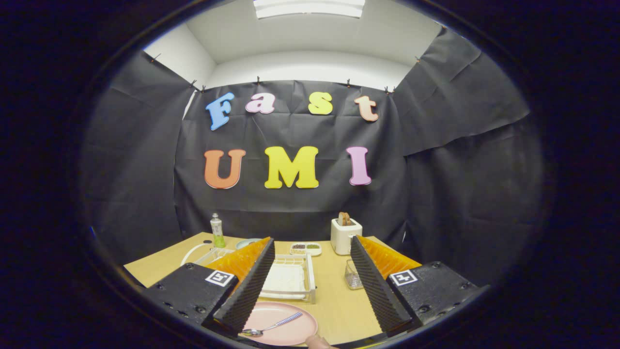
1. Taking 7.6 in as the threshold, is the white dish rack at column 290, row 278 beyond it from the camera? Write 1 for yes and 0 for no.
1
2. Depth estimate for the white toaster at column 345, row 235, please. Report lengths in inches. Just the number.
25.6
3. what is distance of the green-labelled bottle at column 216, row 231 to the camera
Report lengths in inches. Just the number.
24.9
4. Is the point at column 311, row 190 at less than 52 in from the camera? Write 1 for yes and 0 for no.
1
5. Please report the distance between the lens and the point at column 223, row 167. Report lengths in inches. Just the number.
36.5
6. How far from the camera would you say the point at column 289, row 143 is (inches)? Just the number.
40.3
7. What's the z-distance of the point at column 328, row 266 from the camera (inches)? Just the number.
21.1
